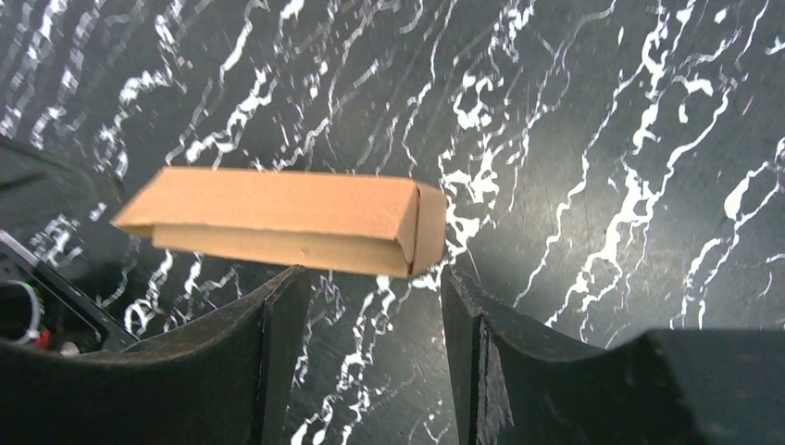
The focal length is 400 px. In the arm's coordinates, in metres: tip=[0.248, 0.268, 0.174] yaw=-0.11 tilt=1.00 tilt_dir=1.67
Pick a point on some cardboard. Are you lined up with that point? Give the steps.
Cardboard: at (347, 222)
Where the gripper would land if lowered straight down: (421, 270)
Error right in the picture ≈ -0.033 m
Error up in the picture ≈ 0.026 m
Picture right, in the arm's axes = (cos(yaw), sin(yaw)) = (cos(-0.11), sin(-0.11)) = (0.994, -0.110)
Picture up, in the arm's axes = (-sin(yaw), cos(yaw)) = (0.110, 0.994)
Move = error right · picture right + error up · picture up = -0.033 · (0.994, -0.110) + 0.026 · (0.110, 0.994) = (-0.030, 0.029) m
Target = tip + move = (0.248, 0.268) + (-0.030, 0.029) = (0.218, 0.297) m
Distance to move = √((-0.030)² + 0.029²) = 0.042 m
Lined up (within 0.02 m)? 0.042 ≥ 0.02, so no
